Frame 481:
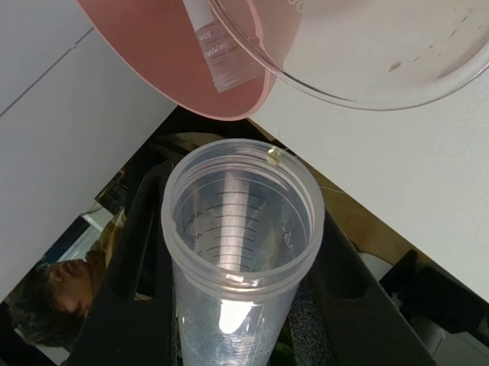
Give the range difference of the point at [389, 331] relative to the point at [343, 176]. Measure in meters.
-0.306 meters
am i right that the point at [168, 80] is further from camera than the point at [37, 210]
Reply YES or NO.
NO
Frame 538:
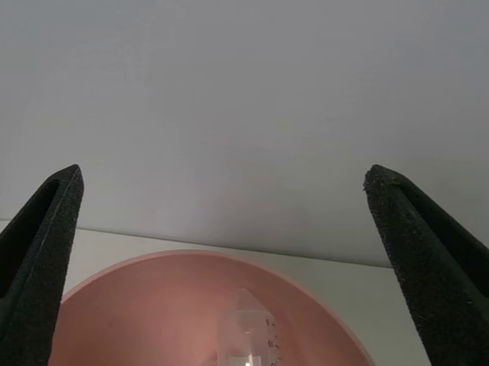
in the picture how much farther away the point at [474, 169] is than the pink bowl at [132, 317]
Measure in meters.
0.053 meters
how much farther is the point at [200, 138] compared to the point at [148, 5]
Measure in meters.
0.052 meters
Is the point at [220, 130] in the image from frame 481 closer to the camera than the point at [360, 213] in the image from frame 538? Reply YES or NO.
NO
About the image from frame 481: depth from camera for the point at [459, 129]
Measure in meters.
0.255 meters
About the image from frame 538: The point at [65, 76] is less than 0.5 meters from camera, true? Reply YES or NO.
YES
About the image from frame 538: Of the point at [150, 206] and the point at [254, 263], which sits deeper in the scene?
The point at [150, 206]
